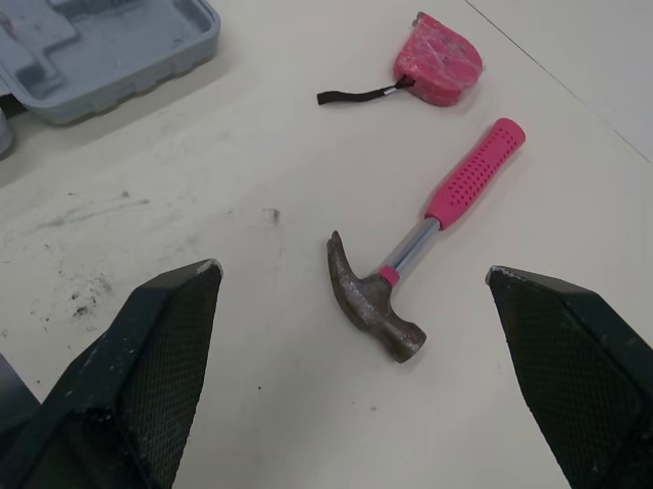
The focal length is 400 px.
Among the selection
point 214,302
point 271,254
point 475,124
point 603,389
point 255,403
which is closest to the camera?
point 603,389

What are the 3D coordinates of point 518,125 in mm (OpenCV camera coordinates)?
(136, -87, 279)

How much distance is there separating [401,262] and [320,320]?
54 millimetres

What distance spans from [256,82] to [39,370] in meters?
0.192

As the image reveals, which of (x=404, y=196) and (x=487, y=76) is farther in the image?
(x=487, y=76)

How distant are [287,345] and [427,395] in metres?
0.074

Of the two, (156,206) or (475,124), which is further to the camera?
(475,124)

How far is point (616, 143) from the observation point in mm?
293

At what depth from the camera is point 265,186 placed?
226 mm

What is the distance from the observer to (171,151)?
0.729ft

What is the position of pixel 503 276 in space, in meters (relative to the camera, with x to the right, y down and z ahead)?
(0.042, 0.007, 0.095)

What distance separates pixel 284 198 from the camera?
226mm

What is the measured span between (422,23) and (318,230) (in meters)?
0.170

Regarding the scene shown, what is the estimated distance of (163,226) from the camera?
208 millimetres

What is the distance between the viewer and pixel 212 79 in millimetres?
242

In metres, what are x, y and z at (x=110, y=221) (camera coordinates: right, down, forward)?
(-0.109, -0.014, 0.203)

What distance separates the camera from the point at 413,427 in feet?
0.636

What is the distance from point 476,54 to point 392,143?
0.312 feet

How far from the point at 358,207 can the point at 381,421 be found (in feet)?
0.377

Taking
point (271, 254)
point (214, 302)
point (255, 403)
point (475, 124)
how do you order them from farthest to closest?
point (475, 124) > point (271, 254) > point (255, 403) > point (214, 302)

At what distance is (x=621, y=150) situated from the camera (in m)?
0.292

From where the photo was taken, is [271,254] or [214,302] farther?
[271,254]

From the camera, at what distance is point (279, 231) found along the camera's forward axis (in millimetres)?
219
